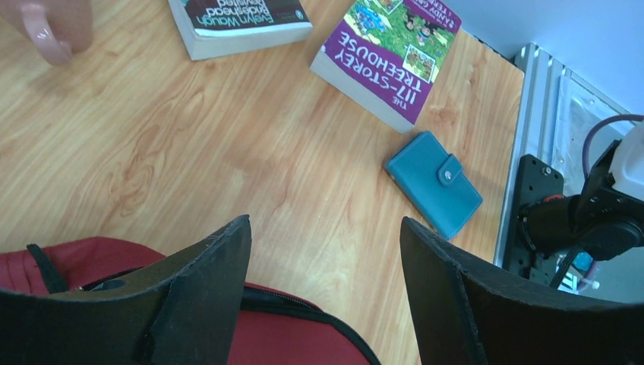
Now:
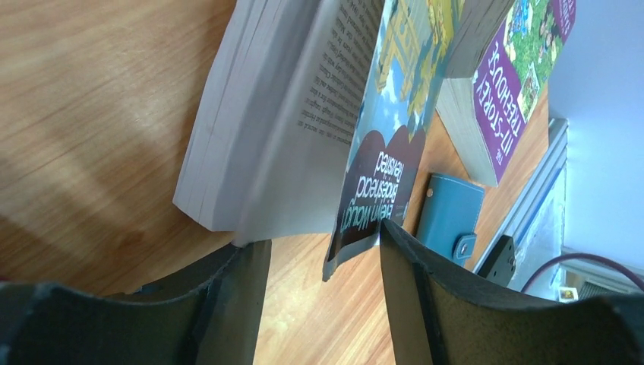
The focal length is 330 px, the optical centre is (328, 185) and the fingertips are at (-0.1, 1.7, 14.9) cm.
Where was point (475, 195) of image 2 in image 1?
[426, 141]
